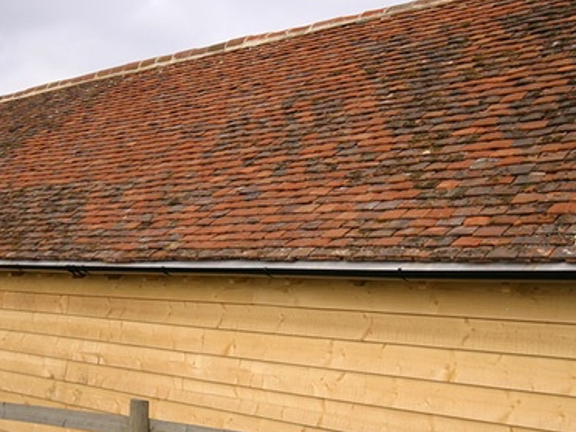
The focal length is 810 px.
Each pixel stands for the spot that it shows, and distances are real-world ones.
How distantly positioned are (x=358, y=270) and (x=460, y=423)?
125 cm

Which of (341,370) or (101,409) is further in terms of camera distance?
(101,409)

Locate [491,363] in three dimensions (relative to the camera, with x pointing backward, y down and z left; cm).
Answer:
(-523, 97, -133)

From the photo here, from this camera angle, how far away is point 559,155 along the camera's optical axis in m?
5.74

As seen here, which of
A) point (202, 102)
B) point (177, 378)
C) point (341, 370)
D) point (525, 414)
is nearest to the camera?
point (525, 414)

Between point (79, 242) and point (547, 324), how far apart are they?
193 inches

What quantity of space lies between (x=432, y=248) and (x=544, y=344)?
0.94m

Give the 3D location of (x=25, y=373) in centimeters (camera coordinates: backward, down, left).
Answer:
(-871, 173, 286)

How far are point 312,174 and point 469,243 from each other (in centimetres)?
239

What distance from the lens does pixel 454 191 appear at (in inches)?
235

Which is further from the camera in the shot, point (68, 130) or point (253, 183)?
point (68, 130)

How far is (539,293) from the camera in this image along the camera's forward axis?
5076 mm

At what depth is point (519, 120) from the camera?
6.47m

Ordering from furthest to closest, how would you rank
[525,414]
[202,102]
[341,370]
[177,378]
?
[202,102] > [177,378] > [341,370] > [525,414]

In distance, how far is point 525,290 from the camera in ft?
16.9

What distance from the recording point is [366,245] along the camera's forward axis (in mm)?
5754

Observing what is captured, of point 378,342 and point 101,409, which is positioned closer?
point 378,342

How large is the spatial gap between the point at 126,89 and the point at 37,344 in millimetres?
5564

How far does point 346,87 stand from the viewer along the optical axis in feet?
29.3

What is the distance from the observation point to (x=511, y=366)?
5.14 metres

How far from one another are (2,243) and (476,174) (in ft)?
18.2

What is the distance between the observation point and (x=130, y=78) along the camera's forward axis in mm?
13480

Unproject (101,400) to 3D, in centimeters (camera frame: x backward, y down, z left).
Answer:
(-785, 182, 184)
